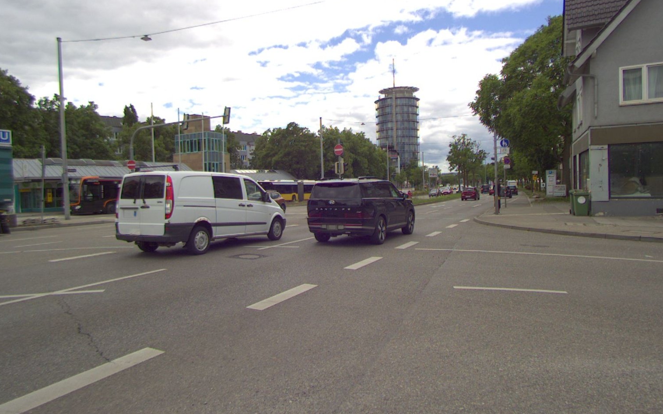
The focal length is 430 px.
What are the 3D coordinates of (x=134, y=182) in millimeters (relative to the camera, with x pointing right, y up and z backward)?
(-3927, 475, -8414)

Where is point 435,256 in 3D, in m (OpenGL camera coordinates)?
(2.10, -0.96, -8.91)

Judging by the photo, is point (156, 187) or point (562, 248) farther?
point (562, 248)

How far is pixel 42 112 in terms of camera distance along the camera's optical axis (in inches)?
2123

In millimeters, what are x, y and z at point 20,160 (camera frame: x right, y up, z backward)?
(-13623, 1954, -18324)

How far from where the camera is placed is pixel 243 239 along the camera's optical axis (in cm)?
1210

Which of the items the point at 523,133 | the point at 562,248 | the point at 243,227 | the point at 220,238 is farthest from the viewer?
the point at 523,133

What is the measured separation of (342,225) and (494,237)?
14.9 feet

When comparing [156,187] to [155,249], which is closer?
[156,187]

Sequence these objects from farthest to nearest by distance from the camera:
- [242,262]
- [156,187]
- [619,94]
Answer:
1. [619,94]
2. [156,187]
3. [242,262]

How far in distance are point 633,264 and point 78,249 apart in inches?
461

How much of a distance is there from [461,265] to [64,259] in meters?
7.87

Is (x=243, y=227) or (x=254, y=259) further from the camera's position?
(x=243, y=227)

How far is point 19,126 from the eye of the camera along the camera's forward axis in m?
55.0

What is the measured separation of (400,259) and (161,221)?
4998 mm

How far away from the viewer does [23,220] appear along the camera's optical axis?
18.5m

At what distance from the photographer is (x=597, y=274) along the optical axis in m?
7.33

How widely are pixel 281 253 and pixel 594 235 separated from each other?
8.76 metres

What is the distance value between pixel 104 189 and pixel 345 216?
5.19m

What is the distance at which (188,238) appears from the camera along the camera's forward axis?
31.9 ft

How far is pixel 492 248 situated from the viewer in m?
9.80

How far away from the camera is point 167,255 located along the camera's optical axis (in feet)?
29.7

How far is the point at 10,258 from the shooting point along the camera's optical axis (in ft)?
29.3
